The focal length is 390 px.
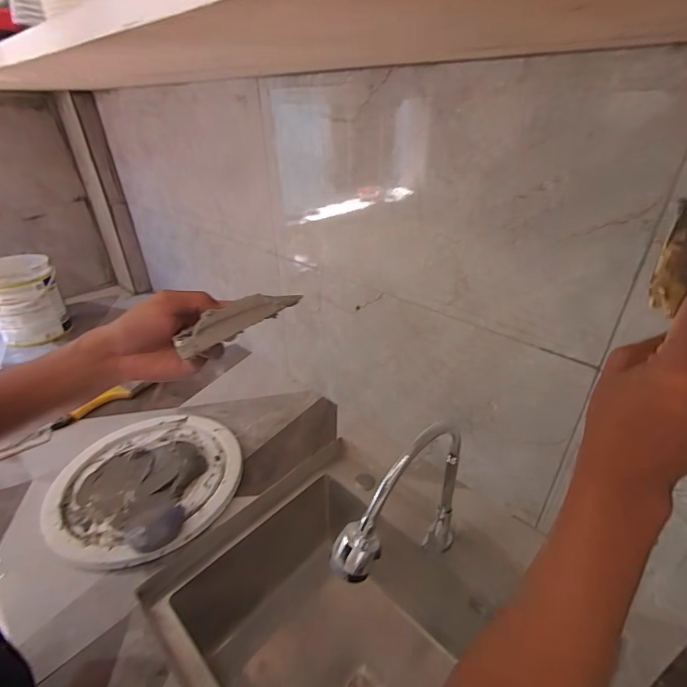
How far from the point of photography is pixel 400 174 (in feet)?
1.719

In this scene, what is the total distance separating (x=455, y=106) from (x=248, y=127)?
43.4 centimetres

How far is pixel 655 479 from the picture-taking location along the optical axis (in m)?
0.220

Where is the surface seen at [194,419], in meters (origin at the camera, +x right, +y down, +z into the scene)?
(-0.300, 0.154, 0.790)

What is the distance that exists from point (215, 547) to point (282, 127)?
0.682 meters

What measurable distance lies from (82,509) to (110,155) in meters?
1.019

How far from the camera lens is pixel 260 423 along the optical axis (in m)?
0.804

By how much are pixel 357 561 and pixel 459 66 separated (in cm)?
54.6

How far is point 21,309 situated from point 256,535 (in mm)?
851

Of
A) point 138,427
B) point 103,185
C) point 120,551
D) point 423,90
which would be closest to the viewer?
point 423,90

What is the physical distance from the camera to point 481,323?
20.89 inches

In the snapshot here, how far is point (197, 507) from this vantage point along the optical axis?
62.1 cm

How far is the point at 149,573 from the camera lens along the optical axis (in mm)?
544

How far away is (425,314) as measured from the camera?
59.1 cm

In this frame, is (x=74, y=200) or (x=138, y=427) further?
(x=74, y=200)

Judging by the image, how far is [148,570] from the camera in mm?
548

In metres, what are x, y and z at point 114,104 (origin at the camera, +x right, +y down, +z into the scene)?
(-0.613, -0.642, 1.062)

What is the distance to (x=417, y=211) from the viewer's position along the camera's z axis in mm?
528

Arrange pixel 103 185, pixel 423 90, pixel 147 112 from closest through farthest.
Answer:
pixel 423 90
pixel 147 112
pixel 103 185

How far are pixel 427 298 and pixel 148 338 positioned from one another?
15.00 inches

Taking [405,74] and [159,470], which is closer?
[405,74]

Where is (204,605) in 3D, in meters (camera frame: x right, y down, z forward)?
(-0.245, 0.465, 0.690)

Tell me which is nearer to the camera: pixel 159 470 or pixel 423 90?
pixel 423 90
